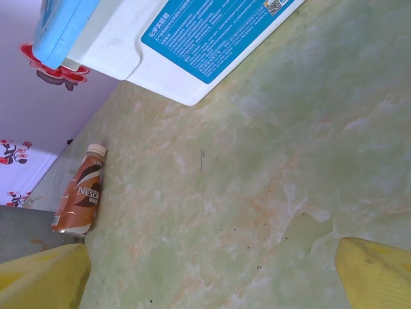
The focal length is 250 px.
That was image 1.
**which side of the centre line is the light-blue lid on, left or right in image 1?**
Left

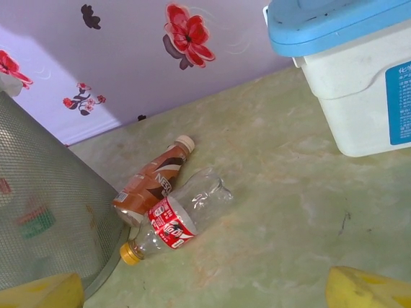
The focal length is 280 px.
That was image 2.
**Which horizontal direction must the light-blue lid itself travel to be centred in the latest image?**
Left

